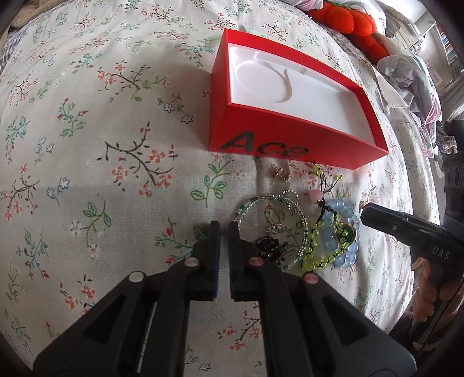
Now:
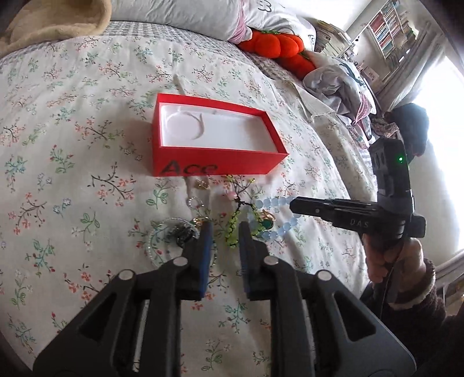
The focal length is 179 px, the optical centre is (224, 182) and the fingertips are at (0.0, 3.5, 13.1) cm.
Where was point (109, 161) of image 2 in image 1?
[138, 122]
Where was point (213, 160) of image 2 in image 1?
[304, 138]
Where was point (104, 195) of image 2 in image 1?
[122, 177]
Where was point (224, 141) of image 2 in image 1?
[316, 114]
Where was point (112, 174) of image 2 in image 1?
[140, 141]
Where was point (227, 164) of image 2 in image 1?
[321, 148]
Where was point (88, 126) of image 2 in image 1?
[116, 72]
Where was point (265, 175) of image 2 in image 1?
[352, 172]
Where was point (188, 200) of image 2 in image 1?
[255, 197]
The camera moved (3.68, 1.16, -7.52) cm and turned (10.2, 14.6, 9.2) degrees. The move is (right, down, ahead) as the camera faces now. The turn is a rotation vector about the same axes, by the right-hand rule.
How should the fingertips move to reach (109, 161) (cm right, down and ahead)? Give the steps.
In image 1: (138, 122)
Lens distortion: too large to triangulate
Depth by eye ≈ 17.8 cm
Right of the camera ≈ -13.5 cm
Down from the camera ≈ -2.4 cm
Offset = (right, down, depth) − fingertips = (-13.5, -2.4, 17.8) − (0.0, 3.5, 13.1) = (-13.5, -5.9, 4.7) cm
Is that point where the fingertips would close? no
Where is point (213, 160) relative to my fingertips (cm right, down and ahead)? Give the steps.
In image 1: (304, 138)
Lens distortion: too large to triangulate
Depth by eye ≈ 20.7 cm
Right of the camera = (x − centre x) × depth / focal length = (213 − 224) × 20.7 / 179 = -1.3 cm
Down from the camera = (y − centre y) × depth / focal length = (160 − 182) × 20.7 / 179 = -2.5 cm
Offset = (right, down, depth) − fingertips = (-1.3, -2.5, 20.7) − (0.0, 3.5, 13.1) = (-1.3, -6.0, 7.6) cm
Is that point where the fingertips would close? no
